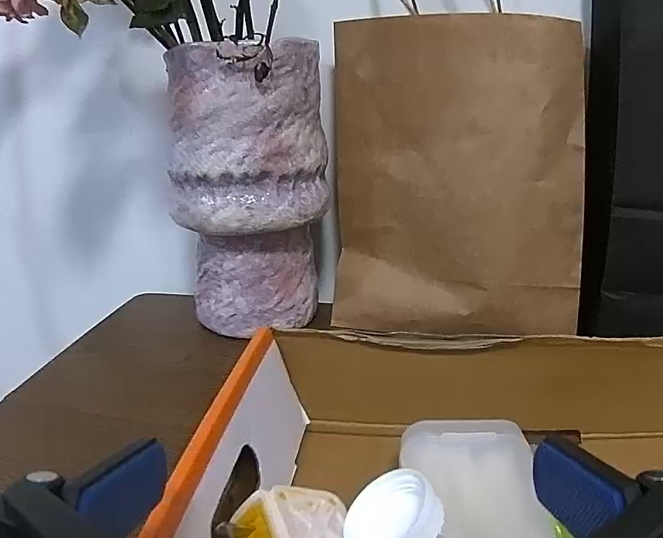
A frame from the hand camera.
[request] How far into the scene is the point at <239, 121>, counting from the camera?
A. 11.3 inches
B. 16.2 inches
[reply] B.
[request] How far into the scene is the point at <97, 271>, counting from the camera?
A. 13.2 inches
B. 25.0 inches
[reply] B.
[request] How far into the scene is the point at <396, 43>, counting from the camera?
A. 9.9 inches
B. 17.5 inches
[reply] B.
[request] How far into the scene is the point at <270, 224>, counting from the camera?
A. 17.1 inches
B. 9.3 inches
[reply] A.
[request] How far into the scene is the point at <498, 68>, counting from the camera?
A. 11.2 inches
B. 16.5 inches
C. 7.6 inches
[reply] B.
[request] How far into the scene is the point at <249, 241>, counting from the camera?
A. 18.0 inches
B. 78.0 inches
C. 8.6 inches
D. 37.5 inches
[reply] A.
